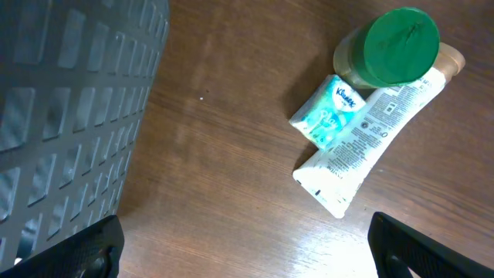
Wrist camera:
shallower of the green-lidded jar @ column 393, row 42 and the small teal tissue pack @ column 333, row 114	The green-lidded jar.
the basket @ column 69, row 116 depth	13 centimeters.
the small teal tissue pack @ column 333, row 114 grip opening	5 centimeters.
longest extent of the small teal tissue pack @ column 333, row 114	7 centimeters.
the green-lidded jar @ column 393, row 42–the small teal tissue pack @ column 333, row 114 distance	9 centimeters.
